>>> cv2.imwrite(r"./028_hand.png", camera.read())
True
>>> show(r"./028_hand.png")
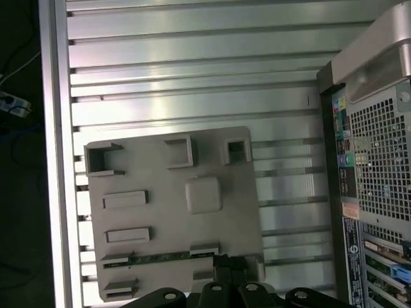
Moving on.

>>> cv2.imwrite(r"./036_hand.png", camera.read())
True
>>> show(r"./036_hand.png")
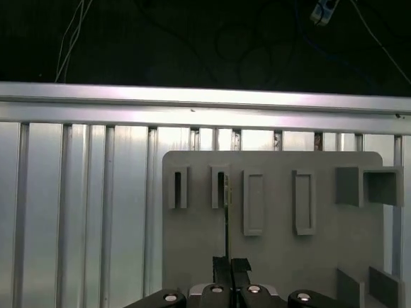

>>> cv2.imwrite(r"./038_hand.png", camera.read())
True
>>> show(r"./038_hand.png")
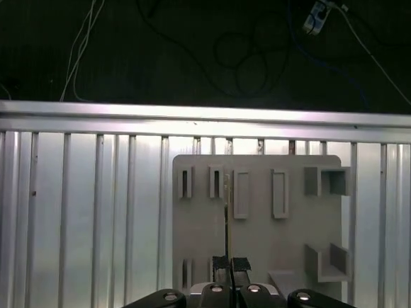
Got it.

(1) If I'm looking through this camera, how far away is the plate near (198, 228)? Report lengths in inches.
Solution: 13.3
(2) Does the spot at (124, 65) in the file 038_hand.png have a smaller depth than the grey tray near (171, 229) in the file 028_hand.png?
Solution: no
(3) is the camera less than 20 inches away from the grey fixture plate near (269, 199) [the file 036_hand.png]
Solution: yes
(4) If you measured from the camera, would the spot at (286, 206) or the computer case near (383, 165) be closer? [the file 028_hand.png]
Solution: computer case near (383, 165)
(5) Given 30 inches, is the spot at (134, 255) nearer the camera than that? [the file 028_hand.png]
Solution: yes
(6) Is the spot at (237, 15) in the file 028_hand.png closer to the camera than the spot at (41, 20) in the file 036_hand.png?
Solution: yes
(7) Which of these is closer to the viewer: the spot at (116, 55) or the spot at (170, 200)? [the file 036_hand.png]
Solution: spot at (170, 200)
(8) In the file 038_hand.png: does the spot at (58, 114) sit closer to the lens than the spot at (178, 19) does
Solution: yes
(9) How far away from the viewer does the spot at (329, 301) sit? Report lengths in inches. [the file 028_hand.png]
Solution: 3.9
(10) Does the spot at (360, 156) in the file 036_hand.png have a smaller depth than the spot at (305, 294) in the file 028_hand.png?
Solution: no
